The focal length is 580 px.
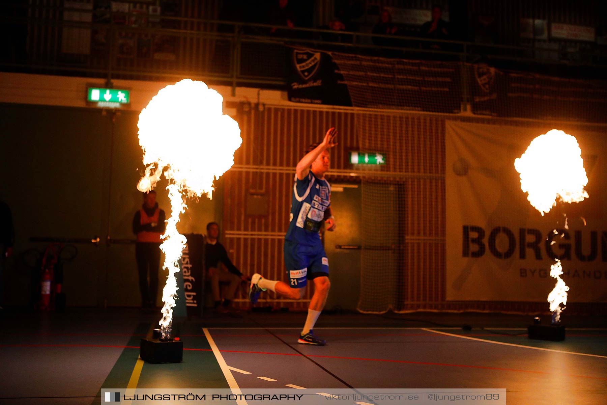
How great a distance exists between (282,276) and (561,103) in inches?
295

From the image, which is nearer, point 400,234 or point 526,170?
point 526,170

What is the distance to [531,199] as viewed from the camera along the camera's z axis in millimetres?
7914

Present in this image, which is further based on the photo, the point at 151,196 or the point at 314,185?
the point at 151,196

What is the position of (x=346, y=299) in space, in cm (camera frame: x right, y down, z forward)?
(93, 207, 1234)

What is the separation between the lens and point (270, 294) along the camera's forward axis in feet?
38.3

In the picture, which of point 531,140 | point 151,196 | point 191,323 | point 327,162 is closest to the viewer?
point 327,162

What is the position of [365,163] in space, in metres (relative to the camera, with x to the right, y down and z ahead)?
(1.32, -0.83, 12.35)

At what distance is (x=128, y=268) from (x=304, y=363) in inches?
283

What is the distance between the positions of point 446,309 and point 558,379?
310 inches

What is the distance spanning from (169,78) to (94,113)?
68.5 inches

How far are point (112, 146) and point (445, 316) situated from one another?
7.53 m

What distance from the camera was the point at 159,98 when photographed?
5117 mm

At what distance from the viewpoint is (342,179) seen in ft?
40.7

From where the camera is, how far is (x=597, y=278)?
12.8m

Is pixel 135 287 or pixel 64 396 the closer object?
pixel 64 396

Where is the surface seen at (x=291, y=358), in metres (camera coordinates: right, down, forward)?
(-0.11, 1.46, 5.43)

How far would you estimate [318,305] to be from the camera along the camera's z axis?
6566 mm

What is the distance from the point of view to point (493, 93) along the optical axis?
12.8 metres

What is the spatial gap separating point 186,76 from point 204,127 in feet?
23.7

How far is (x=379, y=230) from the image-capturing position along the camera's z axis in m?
12.6

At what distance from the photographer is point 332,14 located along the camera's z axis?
46.5ft

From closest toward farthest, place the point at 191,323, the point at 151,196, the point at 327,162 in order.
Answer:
the point at 327,162, the point at 191,323, the point at 151,196
